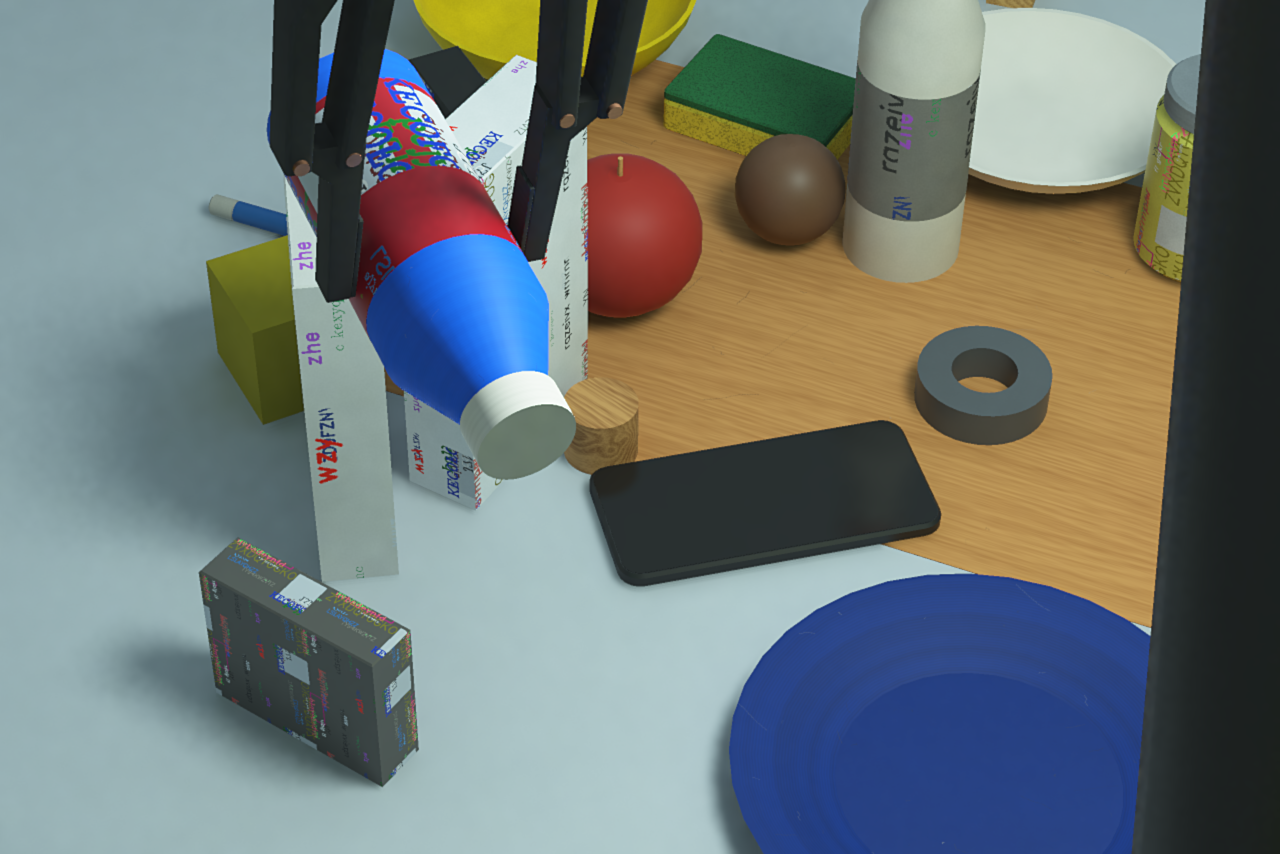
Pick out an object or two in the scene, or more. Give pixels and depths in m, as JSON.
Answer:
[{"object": "bowl", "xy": [1064, 101], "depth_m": 1.468}, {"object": "box", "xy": [342, 421], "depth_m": 1.140}]

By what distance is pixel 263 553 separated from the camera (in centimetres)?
111.2

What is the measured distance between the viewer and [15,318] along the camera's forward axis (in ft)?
4.376

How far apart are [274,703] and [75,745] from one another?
0.285ft

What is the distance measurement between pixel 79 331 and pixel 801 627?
1.337 ft

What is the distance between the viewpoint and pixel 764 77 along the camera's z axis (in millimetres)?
1443

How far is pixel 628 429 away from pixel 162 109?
0.377 m

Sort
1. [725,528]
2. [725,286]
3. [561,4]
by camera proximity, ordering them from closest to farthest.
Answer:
[561,4] → [725,528] → [725,286]

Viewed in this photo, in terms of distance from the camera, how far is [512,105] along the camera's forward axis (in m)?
1.159

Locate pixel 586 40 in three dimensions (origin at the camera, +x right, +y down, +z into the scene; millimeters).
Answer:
(-30, -217, 1504)

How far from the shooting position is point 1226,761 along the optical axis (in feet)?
2.074

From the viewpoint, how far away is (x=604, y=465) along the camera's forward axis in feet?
4.109

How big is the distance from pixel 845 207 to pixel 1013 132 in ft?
0.437

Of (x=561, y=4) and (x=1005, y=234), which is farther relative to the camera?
(x=1005, y=234)

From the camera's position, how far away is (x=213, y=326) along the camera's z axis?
133.1 cm

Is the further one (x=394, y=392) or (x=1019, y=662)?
(x=394, y=392)

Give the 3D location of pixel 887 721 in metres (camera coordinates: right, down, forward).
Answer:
(0.106, 0.126, 1.145)

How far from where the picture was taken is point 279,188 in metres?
1.412
